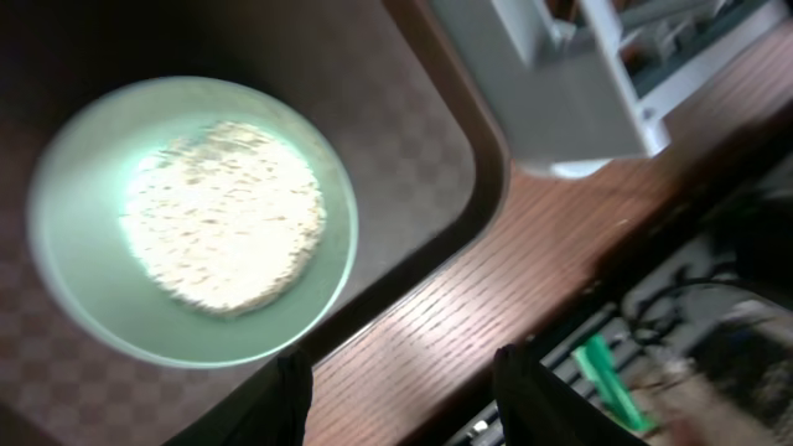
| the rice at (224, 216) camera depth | 19.7 cm |
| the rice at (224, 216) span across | 8.8 cm |
